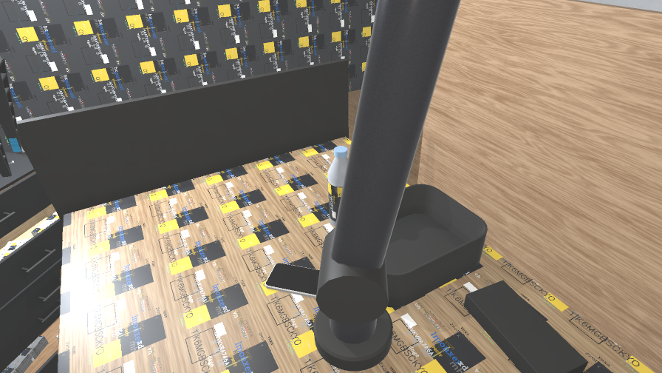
* **depth of the phone near (293, 280) (cm):** 80.0
* **depth excess of the surface at (250, 172) over the surface at (549, 367) (cm):** 56.1
* **nearer the camera, the surface at (547, 246) or the surface at (636, 181):** surface at (636, 181)
* **the surface at (468, 217) compared to the surface at (21, 299), nearer:** surface at (468, 217)
* **line length the surface at (21, 299) to the phone near (293, 280) (cm):** 100.1
* **the surface at (387, 134) distance to camera (cm):** 43.4
